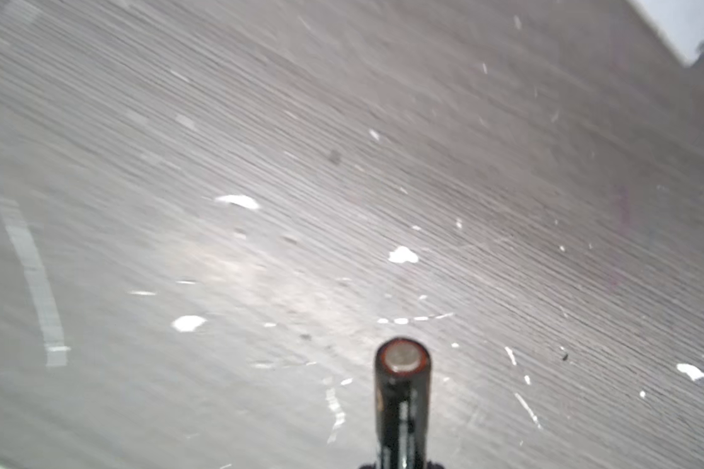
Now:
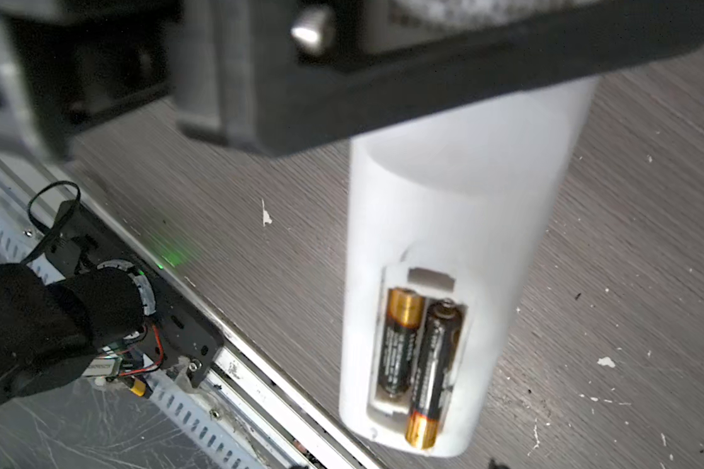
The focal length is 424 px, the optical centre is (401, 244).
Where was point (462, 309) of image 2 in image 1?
moved
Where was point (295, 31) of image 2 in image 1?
moved
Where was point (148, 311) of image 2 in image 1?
out of view
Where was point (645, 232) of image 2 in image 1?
[405, 20]
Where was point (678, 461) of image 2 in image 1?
[538, 382]
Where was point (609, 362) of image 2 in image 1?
[408, 254]
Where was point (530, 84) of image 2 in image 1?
moved
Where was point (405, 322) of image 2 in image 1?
moved
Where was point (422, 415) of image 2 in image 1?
moved
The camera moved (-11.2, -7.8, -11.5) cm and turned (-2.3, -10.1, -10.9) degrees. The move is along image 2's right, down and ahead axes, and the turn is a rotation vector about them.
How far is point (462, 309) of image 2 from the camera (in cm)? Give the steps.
Match in image 1: it moved, so can't triangulate
Depth by eye: about 11.1 cm
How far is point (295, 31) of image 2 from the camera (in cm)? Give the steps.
Match in image 1: it moved, so can't triangulate
Depth by eye: about 6.2 cm
